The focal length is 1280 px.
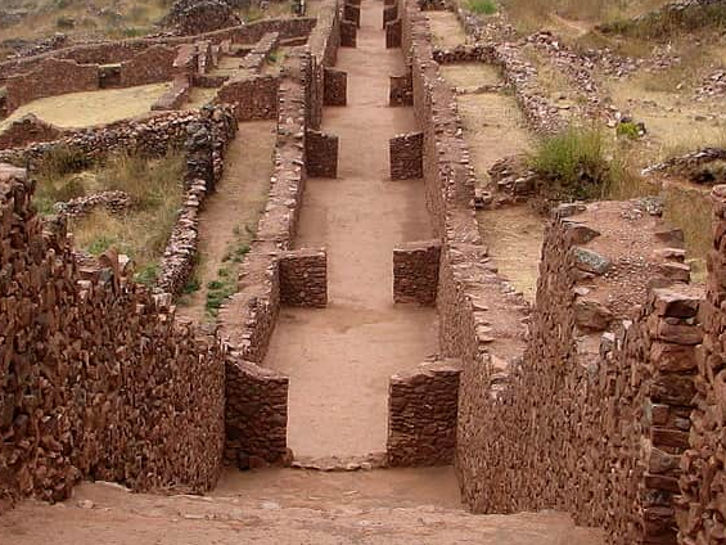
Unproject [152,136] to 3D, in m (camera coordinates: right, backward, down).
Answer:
(-3.69, -22.27, -2.38)

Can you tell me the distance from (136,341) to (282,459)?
169 inches

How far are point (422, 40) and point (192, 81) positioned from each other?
16.7 feet

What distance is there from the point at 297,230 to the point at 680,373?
14486mm

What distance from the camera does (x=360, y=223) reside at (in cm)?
2124

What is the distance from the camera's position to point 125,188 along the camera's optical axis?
65.7ft

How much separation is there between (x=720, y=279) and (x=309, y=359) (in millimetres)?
10769

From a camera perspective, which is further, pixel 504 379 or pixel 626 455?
pixel 504 379

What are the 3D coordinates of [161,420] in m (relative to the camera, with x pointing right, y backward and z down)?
(-1.61, -10.14, 1.18)

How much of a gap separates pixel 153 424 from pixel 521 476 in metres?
2.84

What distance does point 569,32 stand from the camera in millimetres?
30992

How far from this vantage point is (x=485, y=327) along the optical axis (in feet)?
39.3

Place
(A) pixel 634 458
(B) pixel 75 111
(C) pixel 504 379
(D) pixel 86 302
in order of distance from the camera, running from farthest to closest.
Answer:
(B) pixel 75 111 > (C) pixel 504 379 > (D) pixel 86 302 > (A) pixel 634 458

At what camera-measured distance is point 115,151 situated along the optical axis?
2220cm

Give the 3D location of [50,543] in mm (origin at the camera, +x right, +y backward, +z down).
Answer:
(-1576, -6389, 1365)

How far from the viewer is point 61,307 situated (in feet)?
25.3

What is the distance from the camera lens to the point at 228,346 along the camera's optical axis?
44.6ft

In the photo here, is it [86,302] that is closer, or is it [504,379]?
[86,302]

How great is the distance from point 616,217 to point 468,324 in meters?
3.06

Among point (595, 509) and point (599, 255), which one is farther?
point (599, 255)

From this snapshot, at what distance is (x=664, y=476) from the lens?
5.90 meters

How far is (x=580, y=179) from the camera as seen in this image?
642 inches

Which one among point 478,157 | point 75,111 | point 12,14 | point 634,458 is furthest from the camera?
point 12,14
